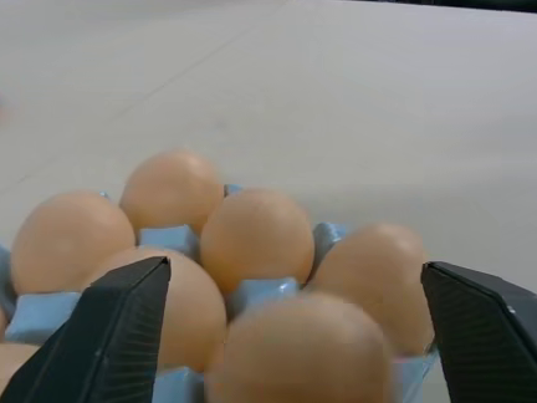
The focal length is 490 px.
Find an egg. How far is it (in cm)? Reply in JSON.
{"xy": [77, 228], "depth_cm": 16.8}
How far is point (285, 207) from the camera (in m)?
0.173
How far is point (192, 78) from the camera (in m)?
0.439
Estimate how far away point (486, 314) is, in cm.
7.6
